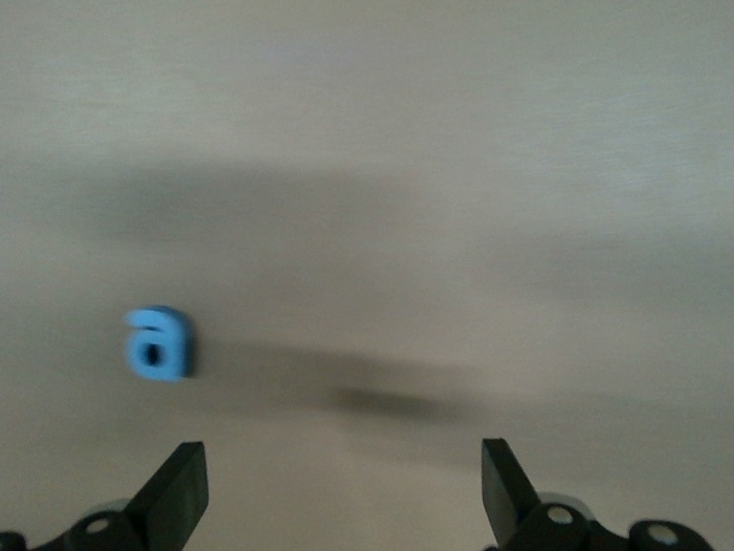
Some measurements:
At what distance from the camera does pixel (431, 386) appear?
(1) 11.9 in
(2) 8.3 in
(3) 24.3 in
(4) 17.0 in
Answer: 2
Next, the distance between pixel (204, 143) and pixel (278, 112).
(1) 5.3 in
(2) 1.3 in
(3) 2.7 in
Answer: 2
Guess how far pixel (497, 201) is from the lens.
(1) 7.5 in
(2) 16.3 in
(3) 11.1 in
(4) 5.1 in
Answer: 1
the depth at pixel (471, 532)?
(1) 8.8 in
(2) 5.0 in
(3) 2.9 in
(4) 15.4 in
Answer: 1
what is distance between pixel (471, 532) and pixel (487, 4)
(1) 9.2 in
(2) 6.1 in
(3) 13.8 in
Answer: 1
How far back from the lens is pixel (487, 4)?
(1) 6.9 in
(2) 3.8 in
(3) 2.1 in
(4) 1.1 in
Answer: 1
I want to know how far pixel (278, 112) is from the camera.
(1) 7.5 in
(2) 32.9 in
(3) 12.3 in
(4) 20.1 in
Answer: 1
